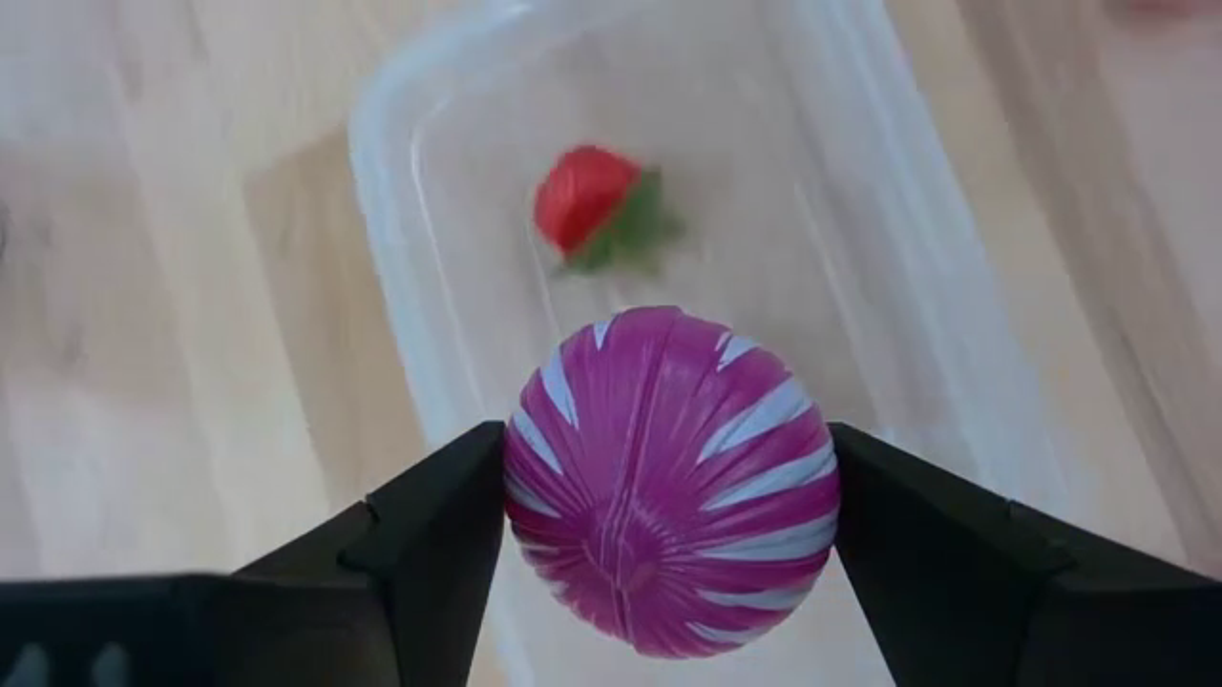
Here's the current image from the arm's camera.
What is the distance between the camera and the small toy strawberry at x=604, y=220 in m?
0.166 m.
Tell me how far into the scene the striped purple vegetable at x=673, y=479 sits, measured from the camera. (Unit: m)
0.083 m.
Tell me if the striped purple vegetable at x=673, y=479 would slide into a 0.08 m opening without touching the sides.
Yes.
